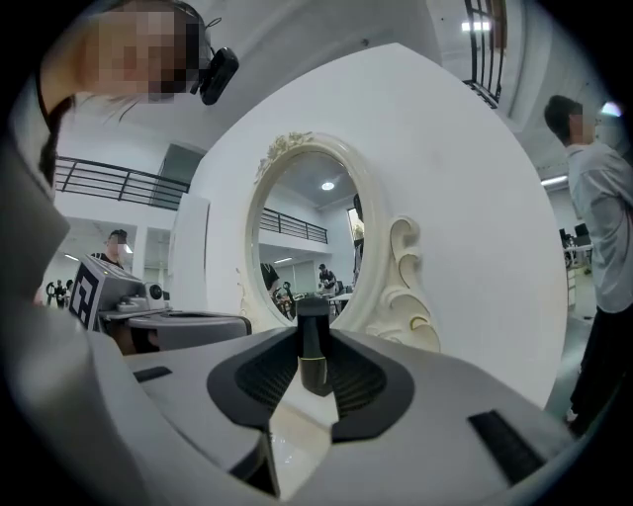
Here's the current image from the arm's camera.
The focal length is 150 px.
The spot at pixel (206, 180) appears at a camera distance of 137 cm.
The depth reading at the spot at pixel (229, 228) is 75 cm.
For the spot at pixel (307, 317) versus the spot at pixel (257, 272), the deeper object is the spot at pixel (257, 272).
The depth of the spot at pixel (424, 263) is 22 cm.
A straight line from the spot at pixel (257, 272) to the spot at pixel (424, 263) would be 51 cm long.
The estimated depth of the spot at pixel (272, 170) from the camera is 48 cm.
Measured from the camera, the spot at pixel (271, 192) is 54 cm away.
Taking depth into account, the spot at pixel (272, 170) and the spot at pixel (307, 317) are 54 cm apart.
